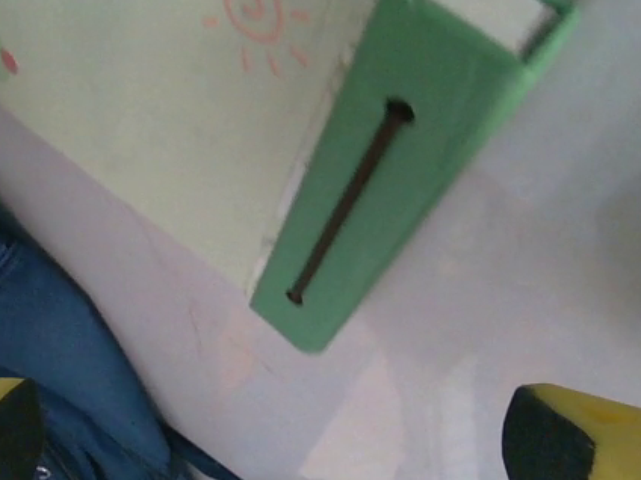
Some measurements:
which one closer to camera, pixel <115, 225> or pixel <603, 89>? -> pixel <603, 89>
quick q: pixel <151, 346> farther from cam than the sun drawing at <253, 3>? -> Yes
closest to cam between pixel <247, 67> and pixel <484, 40>? -> pixel <484, 40>
Checking: how far is pixel <484, 40> from the sun drawing at <253, 3>? [m] No need to be exact. Digits only. -> 0.04
Can you tell how far pixel <295, 35> is from the camera? [m] No need to be exact. Digits only. -> 0.09
How much distance separates the camera from pixel <340, 9>? [m] No need to be exact. Digits only. -> 0.09
